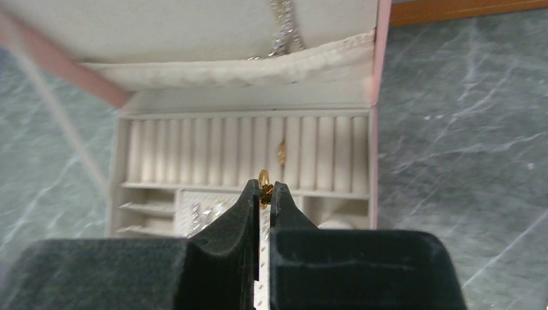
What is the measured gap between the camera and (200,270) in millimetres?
40

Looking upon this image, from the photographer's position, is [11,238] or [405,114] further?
[11,238]

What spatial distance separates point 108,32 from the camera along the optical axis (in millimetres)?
189

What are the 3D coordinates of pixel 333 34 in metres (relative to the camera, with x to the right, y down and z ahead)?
(0.035, -0.071, 0.170)

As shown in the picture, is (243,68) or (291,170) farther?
(291,170)

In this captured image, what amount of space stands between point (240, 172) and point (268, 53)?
10.1cm

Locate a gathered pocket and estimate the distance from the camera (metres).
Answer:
[260, 66], 0.188 metres

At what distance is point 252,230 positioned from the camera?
0.090 meters

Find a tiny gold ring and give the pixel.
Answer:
(264, 178)

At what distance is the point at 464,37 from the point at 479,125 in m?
0.085

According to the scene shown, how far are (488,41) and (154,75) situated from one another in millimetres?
295

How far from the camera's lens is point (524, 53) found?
0.253m

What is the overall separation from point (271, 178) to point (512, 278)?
22.4 centimetres

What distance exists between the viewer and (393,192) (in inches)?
10.78

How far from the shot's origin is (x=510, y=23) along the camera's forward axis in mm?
257

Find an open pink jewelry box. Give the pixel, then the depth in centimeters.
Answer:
(375,129), 20.7 centimeters

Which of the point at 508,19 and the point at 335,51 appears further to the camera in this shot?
the point at 508,19

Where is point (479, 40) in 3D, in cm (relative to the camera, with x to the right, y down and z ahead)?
(19.2, -10.7, 26.3)

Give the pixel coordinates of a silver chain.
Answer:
(285, 23)

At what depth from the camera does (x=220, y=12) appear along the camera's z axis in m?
0.163

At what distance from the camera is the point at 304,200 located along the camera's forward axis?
0.728 ft

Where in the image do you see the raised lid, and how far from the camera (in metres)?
(160, 23), 0.176 metres
